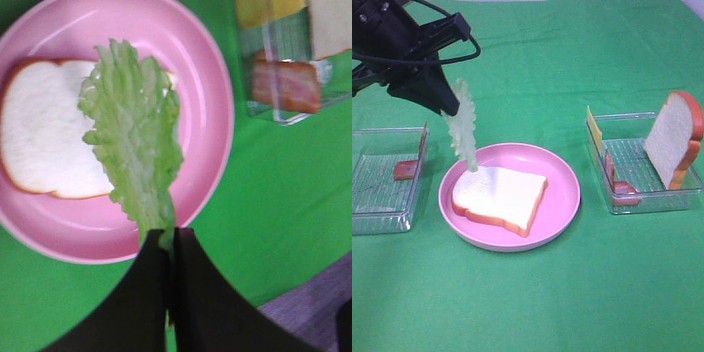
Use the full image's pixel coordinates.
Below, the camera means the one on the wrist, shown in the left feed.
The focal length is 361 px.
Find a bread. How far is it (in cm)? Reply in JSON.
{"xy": [44, 139], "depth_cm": 25.3}
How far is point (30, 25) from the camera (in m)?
0.24
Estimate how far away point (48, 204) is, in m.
0.28
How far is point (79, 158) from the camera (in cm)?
26.7
